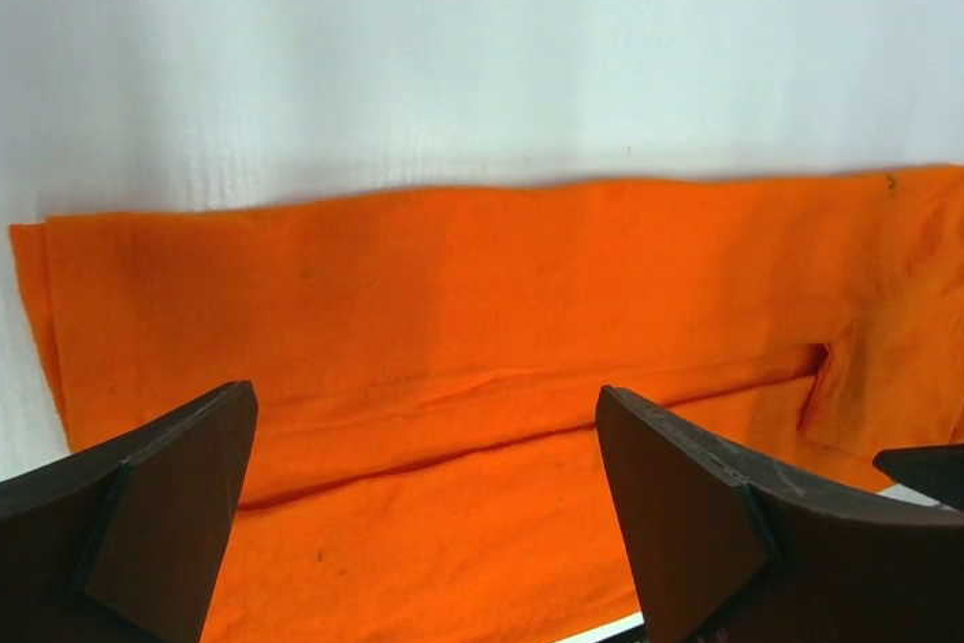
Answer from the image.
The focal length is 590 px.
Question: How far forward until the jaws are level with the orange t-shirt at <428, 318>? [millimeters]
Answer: 65 mm.

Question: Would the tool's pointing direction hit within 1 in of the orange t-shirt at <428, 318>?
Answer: No.

